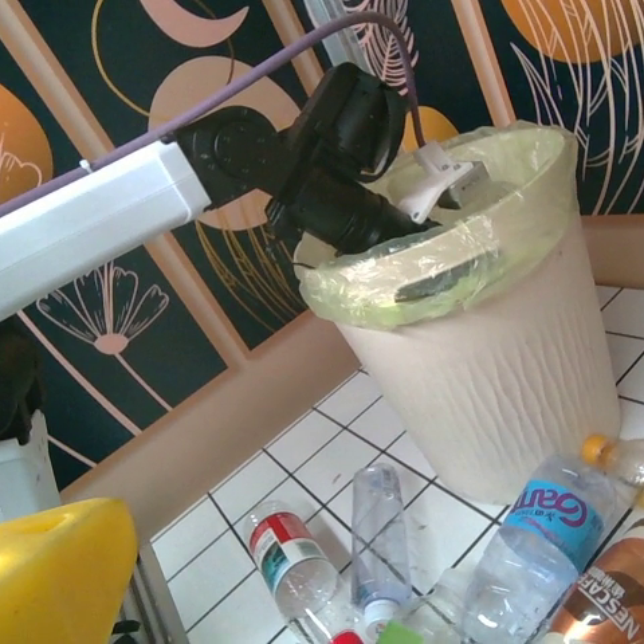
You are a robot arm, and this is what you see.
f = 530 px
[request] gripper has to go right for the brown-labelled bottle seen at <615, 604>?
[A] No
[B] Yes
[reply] B
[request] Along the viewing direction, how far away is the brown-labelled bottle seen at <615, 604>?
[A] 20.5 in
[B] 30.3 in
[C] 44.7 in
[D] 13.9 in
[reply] D
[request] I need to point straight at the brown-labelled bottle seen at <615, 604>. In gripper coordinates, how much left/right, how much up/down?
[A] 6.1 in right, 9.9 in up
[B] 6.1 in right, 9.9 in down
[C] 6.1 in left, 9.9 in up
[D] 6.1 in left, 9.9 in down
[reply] B
